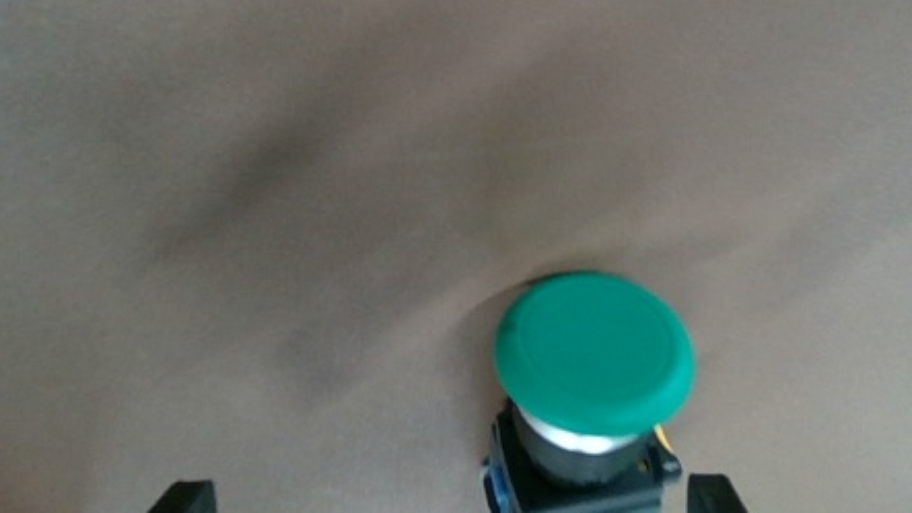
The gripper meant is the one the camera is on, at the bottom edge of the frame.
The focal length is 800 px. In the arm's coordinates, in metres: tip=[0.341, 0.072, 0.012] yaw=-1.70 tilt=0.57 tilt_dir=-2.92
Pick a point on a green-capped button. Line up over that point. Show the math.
Green-capped button: at (591, 357)
Where the gripper would land: (439, 410)
Gap right in the picture: about 0.028 m
Gap up in the picture: about 0.033 m
Picture right, in the arm's axes = (cos(yaw), sin(yaw)) = (cos(-1.70), sin(-1.70)) = (-0.129, -0.992)
Picture up, in the arm's axes = (-sin(yaw), cos(yaw)) = (0.992, -0.129)
Move = gap right * picture right + gap up * picture up = 0.028 * (-0.129, -0.992) + 0.033 * (0.992, -0.129) = (0.029, -0.032) m
New position = tip + move = (0.341, 0.072) + (0.029, -0.032) = (0.370, 0.040) m
Length of the move = sqrt(0.029^2 + (-0.032)^2) = 0.043 m
Already lined up (within 0.02 m)? 0.043 >= 0.02, so no
